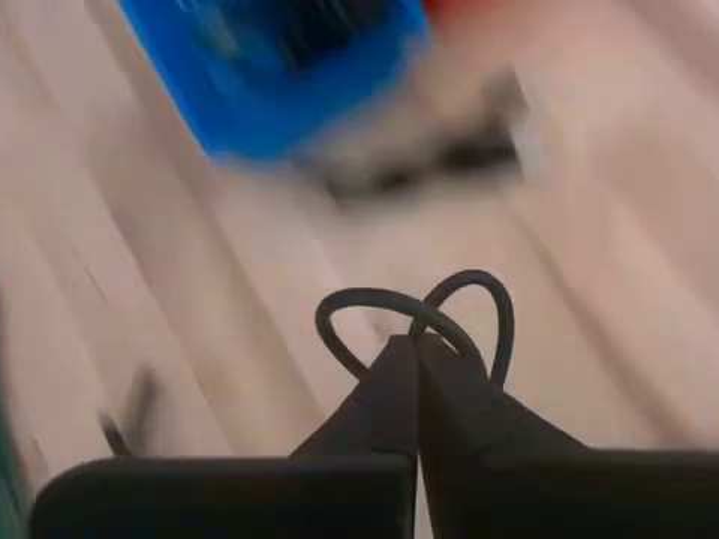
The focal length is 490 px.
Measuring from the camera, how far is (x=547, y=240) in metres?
0.239

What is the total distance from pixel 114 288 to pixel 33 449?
9.5 centimetres

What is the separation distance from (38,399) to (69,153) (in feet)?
0.466

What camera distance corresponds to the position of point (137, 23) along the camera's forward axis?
9.01 inches

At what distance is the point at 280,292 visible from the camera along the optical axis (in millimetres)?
255

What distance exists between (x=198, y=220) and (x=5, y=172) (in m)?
0.131

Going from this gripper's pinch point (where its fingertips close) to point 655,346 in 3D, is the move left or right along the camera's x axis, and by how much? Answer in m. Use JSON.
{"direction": "right", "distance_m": 0.126}

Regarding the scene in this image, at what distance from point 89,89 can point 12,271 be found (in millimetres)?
118

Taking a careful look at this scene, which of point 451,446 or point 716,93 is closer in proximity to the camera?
point 451,446

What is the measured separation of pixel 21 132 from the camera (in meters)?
0.298

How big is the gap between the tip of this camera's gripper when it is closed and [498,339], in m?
0.137

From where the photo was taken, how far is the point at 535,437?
0.203 feet

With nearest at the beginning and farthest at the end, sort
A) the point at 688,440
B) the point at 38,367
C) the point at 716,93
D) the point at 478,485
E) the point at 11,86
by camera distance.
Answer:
the point at 478,485
the point at 688,440
the point at 716,93
the point at 38,367
the point at 11,86

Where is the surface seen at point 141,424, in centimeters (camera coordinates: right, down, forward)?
(-11.4, 8.1, 25.4)

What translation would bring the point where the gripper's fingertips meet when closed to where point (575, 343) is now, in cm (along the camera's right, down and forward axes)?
(9.1, 1.6, 11.9)

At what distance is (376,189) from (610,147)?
120mm

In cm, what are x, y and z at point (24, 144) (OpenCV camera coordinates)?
(-20.3, -7.6, 29.6)

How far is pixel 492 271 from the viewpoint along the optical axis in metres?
0.240

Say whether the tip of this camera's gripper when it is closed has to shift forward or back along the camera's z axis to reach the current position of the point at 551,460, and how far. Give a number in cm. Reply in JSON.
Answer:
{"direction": "back", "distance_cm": 6.3}

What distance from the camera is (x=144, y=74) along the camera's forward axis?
11.49 inches

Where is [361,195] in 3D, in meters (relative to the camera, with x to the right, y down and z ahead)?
(0.001, -0.039, 0.257)

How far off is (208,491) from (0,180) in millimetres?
338

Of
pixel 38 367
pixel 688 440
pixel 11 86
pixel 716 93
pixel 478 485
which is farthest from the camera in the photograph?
pixel 11 86

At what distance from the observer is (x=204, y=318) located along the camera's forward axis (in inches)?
10.20

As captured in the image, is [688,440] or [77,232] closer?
[688,440]

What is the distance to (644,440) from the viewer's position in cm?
21.6

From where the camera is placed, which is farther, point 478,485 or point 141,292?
point 141,292
